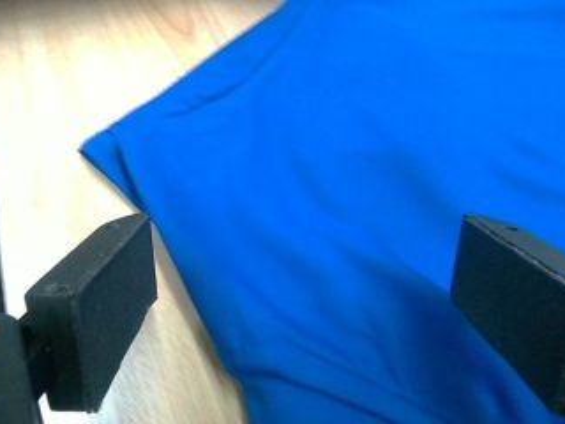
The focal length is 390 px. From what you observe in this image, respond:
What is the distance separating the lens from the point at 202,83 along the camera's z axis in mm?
168

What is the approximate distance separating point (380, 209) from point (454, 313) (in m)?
0.040

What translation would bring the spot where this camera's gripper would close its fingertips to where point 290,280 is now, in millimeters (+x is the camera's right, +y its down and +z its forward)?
(-3, 15, 7)

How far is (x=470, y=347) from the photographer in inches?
4.33

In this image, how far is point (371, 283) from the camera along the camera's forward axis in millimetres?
119

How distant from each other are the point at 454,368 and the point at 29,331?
0.340 feet

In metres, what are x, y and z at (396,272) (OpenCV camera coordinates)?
(0.035, 0.019, 0.121)

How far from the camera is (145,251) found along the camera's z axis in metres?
0.089

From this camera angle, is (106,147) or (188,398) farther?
(106,147)

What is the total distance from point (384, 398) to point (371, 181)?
71mm

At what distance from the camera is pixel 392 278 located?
0.120 meters

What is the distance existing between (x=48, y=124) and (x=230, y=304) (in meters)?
0.115

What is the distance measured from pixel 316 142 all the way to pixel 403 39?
74 millimetres

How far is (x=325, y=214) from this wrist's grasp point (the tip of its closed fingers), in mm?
22

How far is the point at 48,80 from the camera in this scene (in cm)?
17.3

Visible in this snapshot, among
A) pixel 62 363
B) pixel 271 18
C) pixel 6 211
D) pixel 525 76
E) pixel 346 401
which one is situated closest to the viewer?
pixel 62 363

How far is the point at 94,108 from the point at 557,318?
0.566 ft

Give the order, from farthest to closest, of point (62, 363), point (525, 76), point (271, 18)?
1. point (271, 18)
2. point (525, 76)
3. point (62, 363)

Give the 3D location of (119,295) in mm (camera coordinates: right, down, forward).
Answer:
(-33, 17, 76)

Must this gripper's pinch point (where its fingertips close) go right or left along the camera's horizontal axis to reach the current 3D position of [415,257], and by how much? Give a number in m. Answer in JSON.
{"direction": "right", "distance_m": 0.038}

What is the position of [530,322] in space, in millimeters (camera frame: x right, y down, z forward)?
(46, 20, 72)

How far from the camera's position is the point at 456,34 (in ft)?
0.587

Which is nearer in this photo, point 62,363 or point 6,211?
point 62,363

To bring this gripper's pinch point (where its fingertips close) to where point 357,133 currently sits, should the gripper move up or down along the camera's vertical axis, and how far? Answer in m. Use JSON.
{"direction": "up", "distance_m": 0.037}

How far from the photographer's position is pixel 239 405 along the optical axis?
0.104 metres

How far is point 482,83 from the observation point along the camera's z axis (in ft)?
0.532

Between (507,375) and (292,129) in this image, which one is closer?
(507,375)
